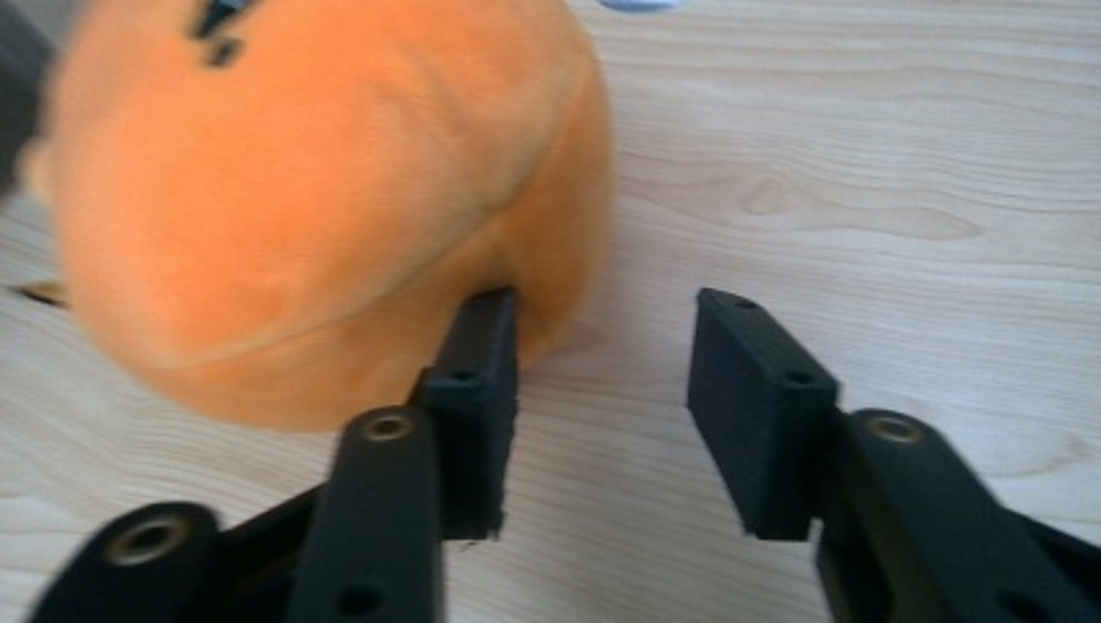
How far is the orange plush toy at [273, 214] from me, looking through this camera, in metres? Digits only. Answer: 0.099
